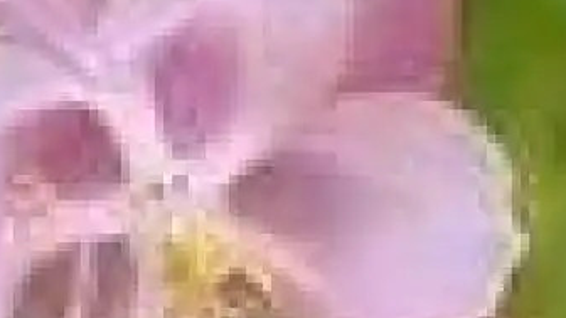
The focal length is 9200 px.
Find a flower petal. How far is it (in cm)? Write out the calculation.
Position in the image: (395, 216)
Endpoints: (283, 155), (509, 276)
Apparent size = √((509 − 283)² + (276 − 155)²) = 256 px
Actual size ≈ 1.2 cm
Depth = focal length × actual size / apparent size = 9200 × 1.2 / 256 = 43.1 cm
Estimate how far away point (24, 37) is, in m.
0.43
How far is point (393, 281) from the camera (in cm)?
43.4
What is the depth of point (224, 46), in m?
0.43
